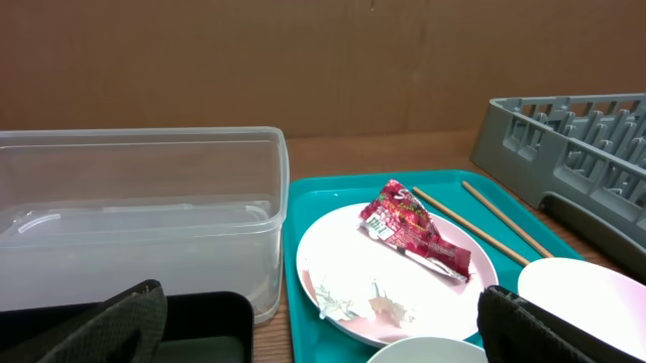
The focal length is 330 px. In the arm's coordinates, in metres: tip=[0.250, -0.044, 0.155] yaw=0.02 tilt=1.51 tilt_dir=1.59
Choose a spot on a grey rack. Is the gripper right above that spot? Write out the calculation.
Grey rack: pixel (559, 147)
Spot straight below the gripper: below the picture
Error right in the picture ≈ 0.296 m
Error up in the picture ≈ 0.308 m
Picture right, in the arm's axes = (cos(yaw), sin(yaw)) = (cos(0.02), sin(0.02)) = (1.000, 0.020)
Picture up, in the arm's axes = (-sin(yaw), cos(yaw)) = (-0.020, 1.000)
Move = error right * picture right + error up * picture up = 0.296 * (1.000, 0.020) + 0.308 * (-0.020, 1.000) = (0.290, 0.314) m
Target = tip + move = (0.250, -0.044) + (0.290, 0.314) = (0.540, 0.270) m
Distance to move = sqrt(0.290^2 + 0.314^2) = 0.427 m
Lined up (within 0.02 m)? 0.427 >= 0.02, so no
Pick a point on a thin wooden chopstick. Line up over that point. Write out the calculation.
Thin wooden chopstick: pixel (495, 242)
Spot straight below the gripper: below the picture
Error right in the picture ≈ 0.197 m
Error up in the picture ≈ 0.216 m
Picture right, in the arm's axes = (cos(yaw), sin(yaw)) = (cos(0.02), sin(0.02)) = (1.000, 0.020)
Picture up, in the arm's axes = (-sin(yaw), cos(yaw)) = (-0.020, 1.000)
Move = error right * picture right + error up * picture up = 0.197 * (1.000, 0.020) + 0.216 * (-0.020, 1.000) = (0.193, 0.220) m
Target = tip + move = (0.250, -0.044) + (0.193, 0.220) = (0.443, 0.176) m
Distance to move = sqrt(0.193^2 + 0.220^2) = 0.293 m
Lined up to begin with (within 0.02 m)? 0.293 >= 0.02, so no
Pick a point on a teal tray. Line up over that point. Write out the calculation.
Teal tray: pixel (319, 195)
Spot straight below the gripper: below the picture
Error right in the picture ≈ 0.000 m
Error up in the picture ≈ 0.309 m
Picture right, in the arm's axes = (cos(yaw), sin(yaw)) = (cos(0.02), sin(0.02)) = (1.000, 0.020)
Picture up, in the arm's axes = (-sin(yaw), cos(yaw)) = (-0.020, 1.000)
Move = error right * picture right + error up * picture up = 0.000 * (1.000, 0.020) + 0.309 * (-0.020, 1.000) = (-0.006, 0.309) m
Target = tip + move = (0.250, -0.044) + (-0.006, 0.309) = (0.244, 0.265) m
Distance to move = sqrt((-0.006)^2 + 0.309^2) = 0.309 m
Lined up to begin with (within 0.02 m)? 0.309 >= 0.02, so no
